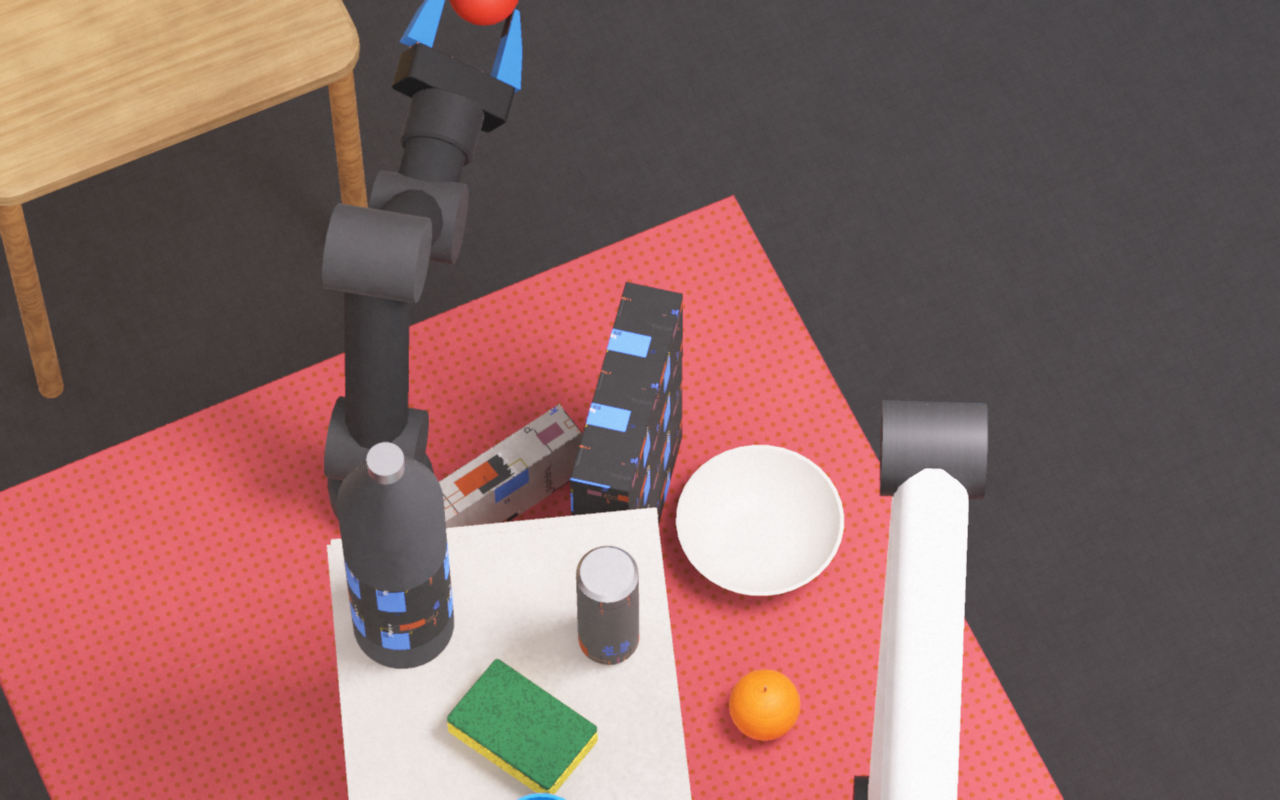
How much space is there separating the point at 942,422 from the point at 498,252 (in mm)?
1845

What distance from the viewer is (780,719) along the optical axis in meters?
4.415

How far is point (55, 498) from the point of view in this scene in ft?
15.017

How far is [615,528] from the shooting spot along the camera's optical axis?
423.2 cm

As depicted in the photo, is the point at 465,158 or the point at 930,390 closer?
the point at 465,158

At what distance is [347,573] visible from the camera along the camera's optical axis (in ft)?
13.326

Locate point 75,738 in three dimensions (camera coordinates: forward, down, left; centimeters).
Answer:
(446.2, 31.1, 51.9)

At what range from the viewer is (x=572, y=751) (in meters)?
4.103

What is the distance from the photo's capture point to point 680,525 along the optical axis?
177.49 inches

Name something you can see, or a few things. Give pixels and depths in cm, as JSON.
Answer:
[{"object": "can", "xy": [608, 605], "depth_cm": 406.0}]

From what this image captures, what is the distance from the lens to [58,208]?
5578 mm

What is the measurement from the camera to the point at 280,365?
548.1 centimetres

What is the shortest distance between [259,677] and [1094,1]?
166.7cm

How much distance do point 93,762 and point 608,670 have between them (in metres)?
0.561

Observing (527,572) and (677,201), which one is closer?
(527,572)

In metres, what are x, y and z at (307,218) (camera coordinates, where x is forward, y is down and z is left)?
(5.570, -0.208, 0.382)

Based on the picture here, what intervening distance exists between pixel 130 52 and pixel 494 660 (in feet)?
4.025

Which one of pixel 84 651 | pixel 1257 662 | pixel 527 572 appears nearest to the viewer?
pixel 527 572
